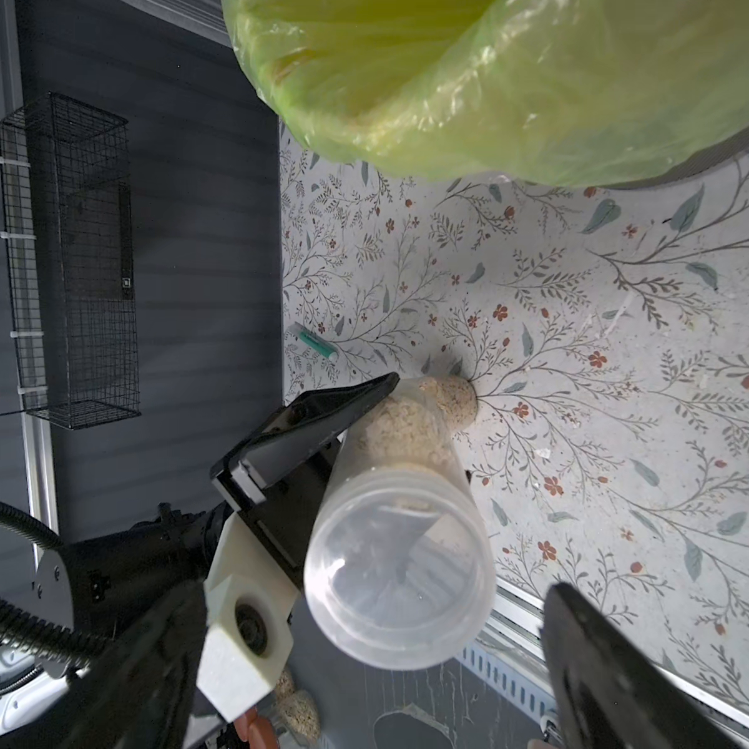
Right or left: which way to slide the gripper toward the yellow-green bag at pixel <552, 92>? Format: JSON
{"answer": "right"}
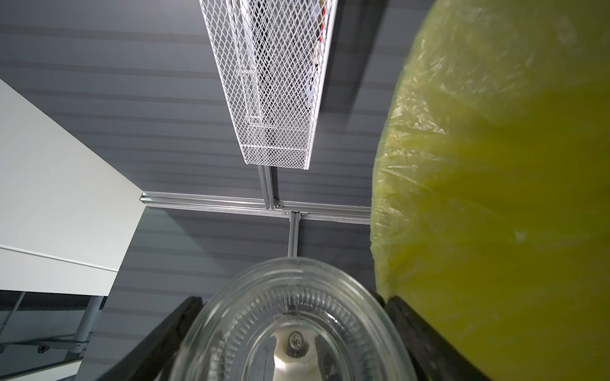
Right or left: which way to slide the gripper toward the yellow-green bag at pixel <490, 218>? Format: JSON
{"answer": "right"}
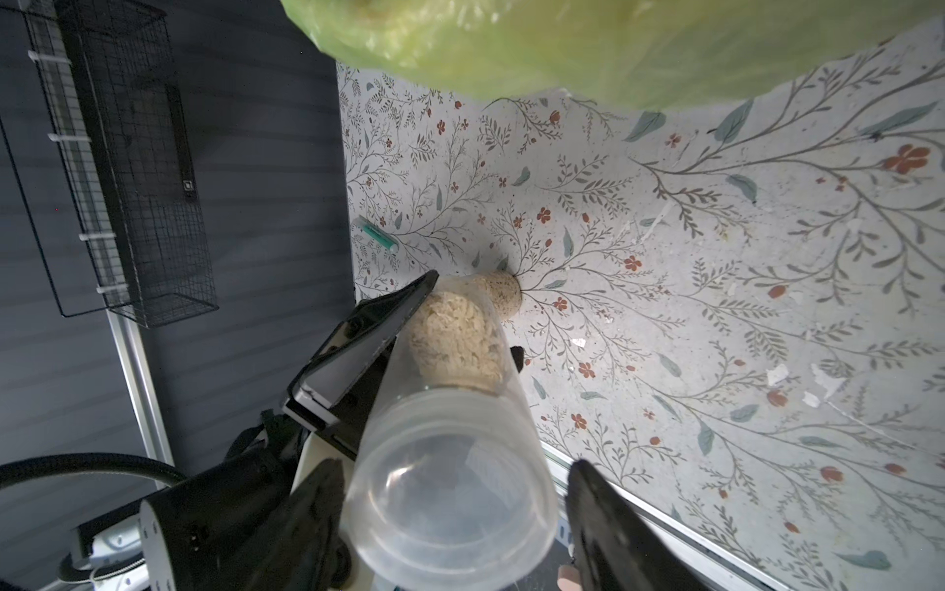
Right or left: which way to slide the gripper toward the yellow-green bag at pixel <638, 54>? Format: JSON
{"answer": "right"}
